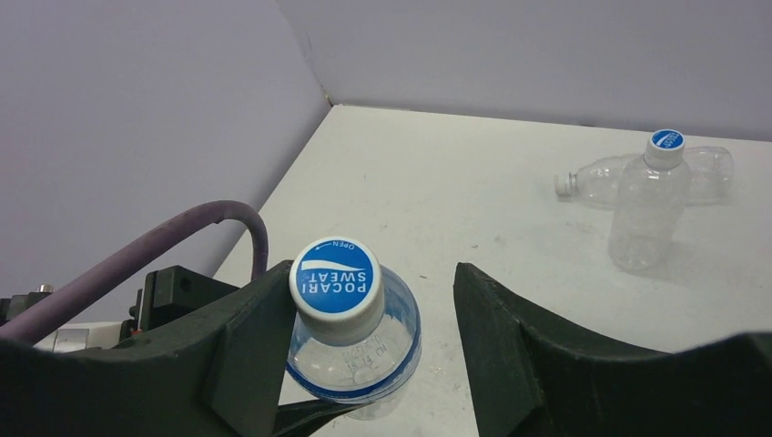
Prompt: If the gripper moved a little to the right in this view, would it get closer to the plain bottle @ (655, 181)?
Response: yes

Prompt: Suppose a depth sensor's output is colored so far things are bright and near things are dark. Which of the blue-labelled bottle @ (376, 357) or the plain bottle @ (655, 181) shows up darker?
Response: the blue-labelled bottle

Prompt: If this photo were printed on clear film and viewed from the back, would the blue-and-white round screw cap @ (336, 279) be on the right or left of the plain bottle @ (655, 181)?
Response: right

